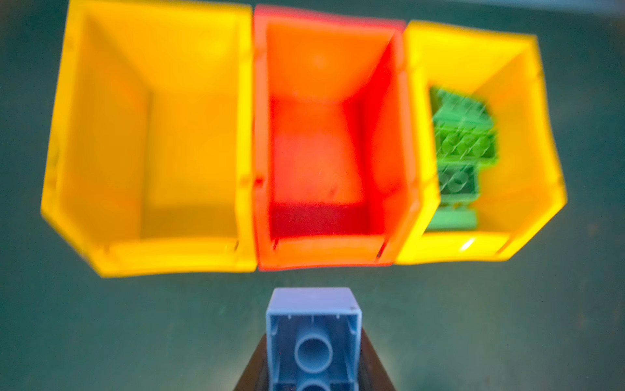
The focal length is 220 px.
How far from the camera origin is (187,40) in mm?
174

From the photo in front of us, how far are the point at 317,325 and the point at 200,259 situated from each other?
133mm

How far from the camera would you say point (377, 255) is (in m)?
0.19

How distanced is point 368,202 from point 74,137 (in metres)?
0.24

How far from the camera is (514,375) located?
0.23 m

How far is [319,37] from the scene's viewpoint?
0.581 ft

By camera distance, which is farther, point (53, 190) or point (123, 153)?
point (123, 153)

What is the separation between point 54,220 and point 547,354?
46.4 cm

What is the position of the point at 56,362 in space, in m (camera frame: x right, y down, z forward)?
(-0.215, 0.125, 0.184)

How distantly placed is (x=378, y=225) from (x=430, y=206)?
0.186 ft

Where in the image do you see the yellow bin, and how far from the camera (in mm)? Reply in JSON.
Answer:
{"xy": [152, 257], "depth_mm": 167}

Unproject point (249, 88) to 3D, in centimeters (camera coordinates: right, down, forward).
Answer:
(-4.4, -7.8, 15.8)

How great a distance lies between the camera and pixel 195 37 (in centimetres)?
17.2

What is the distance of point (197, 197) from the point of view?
21.6 cm

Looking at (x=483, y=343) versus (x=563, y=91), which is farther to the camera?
(x=563, y=91)

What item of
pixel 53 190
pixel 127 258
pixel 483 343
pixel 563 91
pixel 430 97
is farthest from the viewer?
pixel 563 91

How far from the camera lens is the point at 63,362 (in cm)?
18.5

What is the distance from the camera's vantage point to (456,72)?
212 millimetres

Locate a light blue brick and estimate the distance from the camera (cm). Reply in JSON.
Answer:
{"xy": [312, 322], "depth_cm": 7.3}
